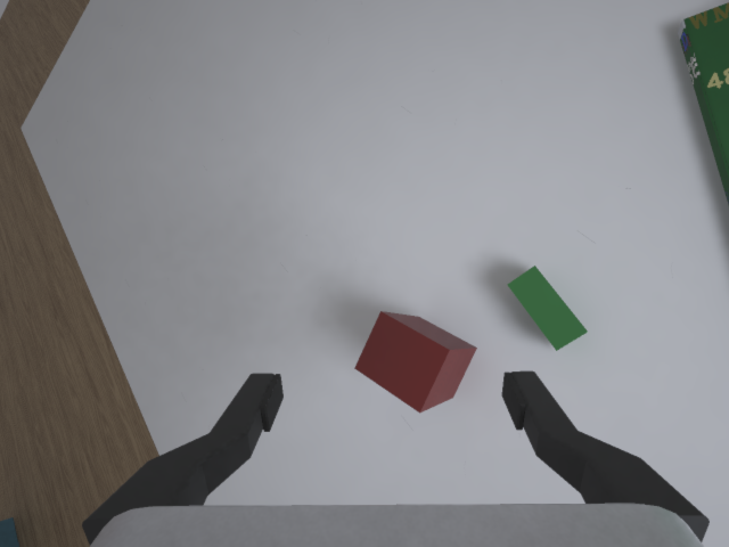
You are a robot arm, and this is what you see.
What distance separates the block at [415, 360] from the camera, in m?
0.228

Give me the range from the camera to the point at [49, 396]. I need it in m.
1.891

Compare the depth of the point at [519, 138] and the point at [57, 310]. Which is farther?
point at [57, 310]

